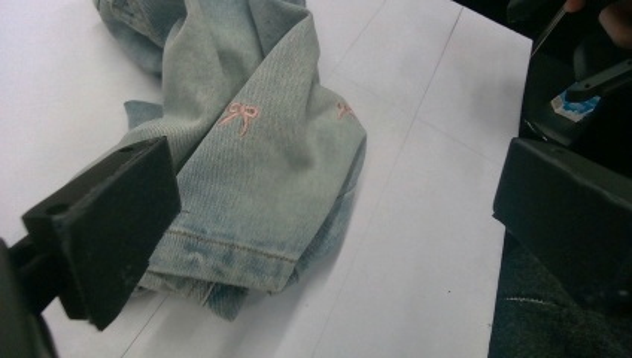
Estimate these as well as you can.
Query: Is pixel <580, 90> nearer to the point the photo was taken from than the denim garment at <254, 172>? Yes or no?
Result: No
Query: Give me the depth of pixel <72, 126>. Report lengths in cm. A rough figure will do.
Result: 23 cm
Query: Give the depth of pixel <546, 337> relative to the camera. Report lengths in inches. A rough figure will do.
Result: 9 in
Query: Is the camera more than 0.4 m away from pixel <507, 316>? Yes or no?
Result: No
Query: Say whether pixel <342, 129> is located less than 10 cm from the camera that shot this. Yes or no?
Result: No
